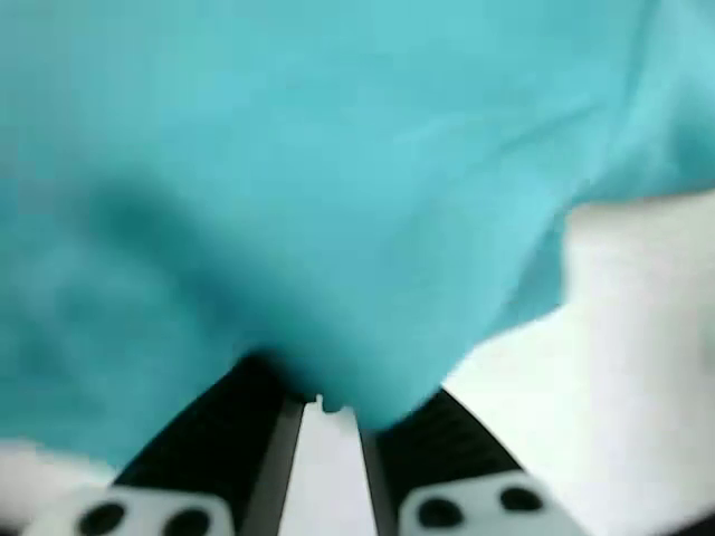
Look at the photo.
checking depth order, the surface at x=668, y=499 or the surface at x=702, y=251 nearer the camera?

the surface at x=702, y=251

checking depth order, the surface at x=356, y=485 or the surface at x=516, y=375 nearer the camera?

the surface at x=516, y=375

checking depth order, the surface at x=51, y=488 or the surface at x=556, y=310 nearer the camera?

the surface at x=556, y=310

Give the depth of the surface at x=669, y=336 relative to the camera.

14.2 cm

